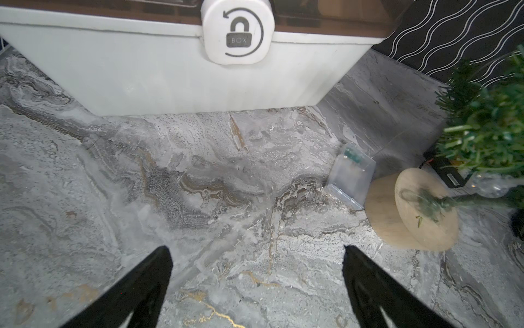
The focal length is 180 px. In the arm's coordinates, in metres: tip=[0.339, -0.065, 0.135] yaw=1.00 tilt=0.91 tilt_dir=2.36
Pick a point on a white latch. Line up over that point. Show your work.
White latch: at (237, 22)
Going straight down, the gripper lands at: (230, 249)
Offset right in the image: about -0.020 m (measured parallel to the ground, though from here the point appears right of the landing spot)
Offset up in the image: about 0.133 m
Image right, in the arm's axes = (cos(yaw), sin(yaw)) = (cos(1.00), sin(1.00)) = (0.540, 0.841)
Image up, in the arm's axes = (-sin(yaw), cos(yaw)) = (-0.841, 0.540)
Move = offset right * image right + offset up * image up = -0.020 * (0.540, 0.841) + 0.133 * (-0.841, 0.540) = (-0.123, 0.055) m
Goal = tip + move = (0.339, -0.065) + (-0.123, 0.055) = (0.216, -0.010) m
Distance to move = sqrt((-0.123)^2 + 0.055^2) = 0.135 m
Lined up already (within 0.02 m)? 0.135 >= 0.02, so no
